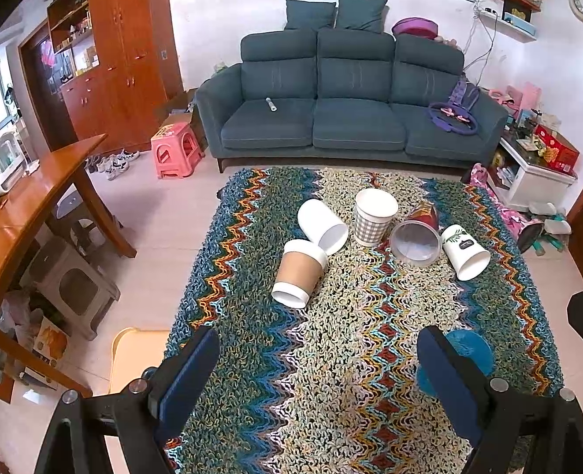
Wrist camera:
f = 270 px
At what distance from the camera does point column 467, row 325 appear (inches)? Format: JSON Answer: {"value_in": 13.5}
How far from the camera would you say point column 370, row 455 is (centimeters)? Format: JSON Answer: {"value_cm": 23.7}
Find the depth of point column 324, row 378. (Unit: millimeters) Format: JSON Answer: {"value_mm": 316}
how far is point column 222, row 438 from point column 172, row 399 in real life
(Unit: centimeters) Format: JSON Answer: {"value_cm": 28.5}
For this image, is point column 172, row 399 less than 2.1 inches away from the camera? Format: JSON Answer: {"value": false}
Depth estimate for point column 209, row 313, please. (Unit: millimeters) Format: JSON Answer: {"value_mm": 395}
